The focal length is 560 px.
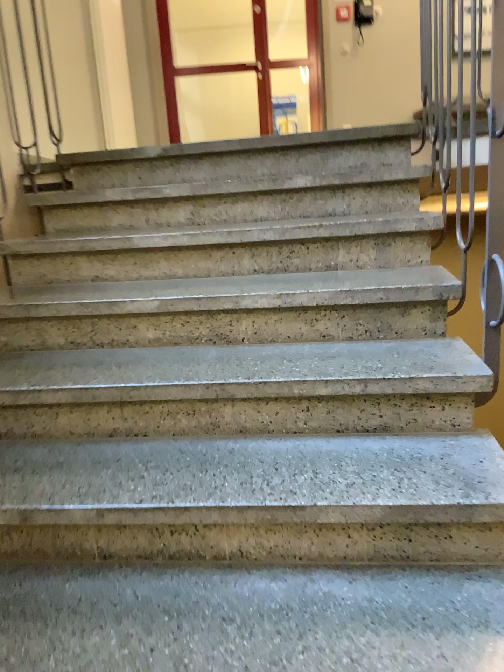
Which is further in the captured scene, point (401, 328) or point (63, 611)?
point (401, 328)

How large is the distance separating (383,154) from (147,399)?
147 cm

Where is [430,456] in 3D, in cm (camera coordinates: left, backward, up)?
(-42, -129, -30)

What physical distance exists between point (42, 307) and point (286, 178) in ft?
3.44

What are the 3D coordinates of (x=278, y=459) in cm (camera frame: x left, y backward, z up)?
(-7, -134, -31)

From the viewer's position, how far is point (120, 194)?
92.2 inches

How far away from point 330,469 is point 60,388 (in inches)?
29.3

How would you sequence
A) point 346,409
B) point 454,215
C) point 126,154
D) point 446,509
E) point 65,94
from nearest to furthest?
1. point 446,509
2. point 346,409
3. point 454,215
4. point 126,154
5. point 65,94

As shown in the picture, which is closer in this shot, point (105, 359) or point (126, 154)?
point (105, 359)

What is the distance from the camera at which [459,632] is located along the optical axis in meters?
1.01

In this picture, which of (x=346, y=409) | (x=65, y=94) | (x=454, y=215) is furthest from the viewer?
(x=65, y=94)

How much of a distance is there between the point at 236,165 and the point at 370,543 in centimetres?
169

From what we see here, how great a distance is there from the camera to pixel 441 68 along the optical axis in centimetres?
192

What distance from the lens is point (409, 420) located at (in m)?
1.42

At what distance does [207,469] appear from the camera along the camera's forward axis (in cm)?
132

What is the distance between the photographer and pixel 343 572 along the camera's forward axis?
1194mm

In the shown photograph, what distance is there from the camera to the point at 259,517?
3.97 ft

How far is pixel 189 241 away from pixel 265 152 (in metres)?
0.67

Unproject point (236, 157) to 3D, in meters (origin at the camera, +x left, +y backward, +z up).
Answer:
(0.06, -2.43, 0.74)

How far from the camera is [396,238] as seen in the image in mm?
1884

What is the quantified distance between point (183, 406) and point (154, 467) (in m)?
0.19

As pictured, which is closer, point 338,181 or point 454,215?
point 454,215

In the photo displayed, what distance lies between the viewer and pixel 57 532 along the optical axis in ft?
4.25
